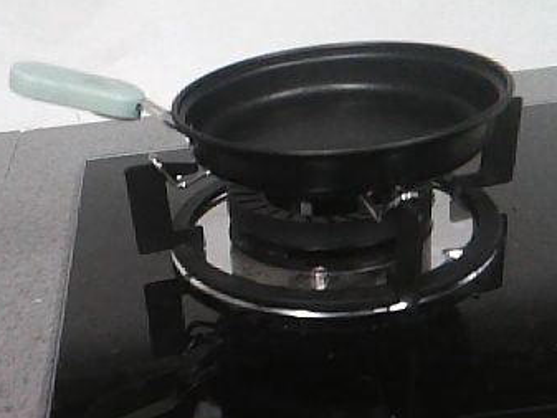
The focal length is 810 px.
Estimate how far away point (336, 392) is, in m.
0.337
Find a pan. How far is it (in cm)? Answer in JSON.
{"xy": [334, 119], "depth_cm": 45.2}
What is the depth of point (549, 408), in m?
0.316
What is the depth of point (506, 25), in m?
0.667
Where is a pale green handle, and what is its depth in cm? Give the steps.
Position in the image: (111, 98)
Opposite edges: (10, 73), (141, 105)
Apparent span = √((141 - 10)² + (105 - 73)²) = 135 px
Physical span ≈ 6.2 cm
Depth = focal length · physical span / apparent span = 810 · 6.2 / 135 = 37.2 cm
